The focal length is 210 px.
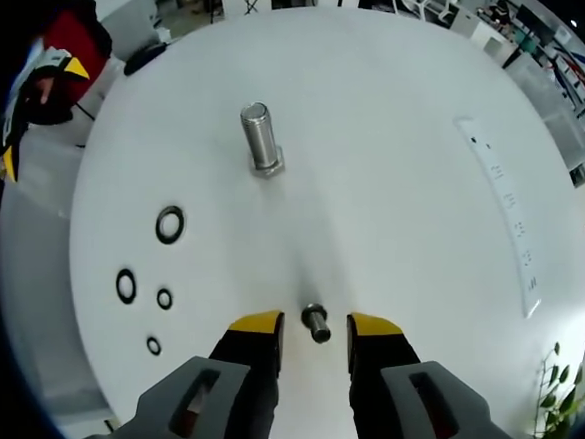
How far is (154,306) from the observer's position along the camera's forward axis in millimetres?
149

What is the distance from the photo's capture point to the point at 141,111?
0.725 feet

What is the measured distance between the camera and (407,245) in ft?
0.517

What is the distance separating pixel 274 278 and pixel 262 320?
66 mm

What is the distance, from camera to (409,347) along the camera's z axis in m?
0.065

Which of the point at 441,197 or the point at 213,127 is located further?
the point at 213,127

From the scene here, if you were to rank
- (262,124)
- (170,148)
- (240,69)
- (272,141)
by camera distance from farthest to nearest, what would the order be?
(240,69)
(170,148)
(272,141)
(262,124)

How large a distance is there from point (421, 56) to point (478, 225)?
1.073 feet

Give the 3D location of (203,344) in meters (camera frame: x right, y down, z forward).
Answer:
(-0.074, 0.100, 0.140)

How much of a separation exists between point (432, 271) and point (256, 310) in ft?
0.489

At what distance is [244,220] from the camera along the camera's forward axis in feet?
0.552

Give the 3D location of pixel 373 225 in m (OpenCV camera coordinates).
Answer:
(0.065, 0.005, 0.164)

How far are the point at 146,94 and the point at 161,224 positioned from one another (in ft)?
0.787

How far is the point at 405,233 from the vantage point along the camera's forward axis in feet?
0.527

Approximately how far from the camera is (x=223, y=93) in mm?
215

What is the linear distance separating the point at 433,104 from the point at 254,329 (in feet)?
1.024

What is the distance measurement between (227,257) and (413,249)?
0.500ft

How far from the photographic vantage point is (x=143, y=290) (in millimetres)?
153

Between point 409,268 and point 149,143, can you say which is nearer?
point 409,268

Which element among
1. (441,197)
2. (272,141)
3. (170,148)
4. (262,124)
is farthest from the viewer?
(170,148)

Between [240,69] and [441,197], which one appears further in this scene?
[240,69]

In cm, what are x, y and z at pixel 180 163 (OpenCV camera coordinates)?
(-11.3, -5.6, 18.8)

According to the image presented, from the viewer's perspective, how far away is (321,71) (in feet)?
0.728
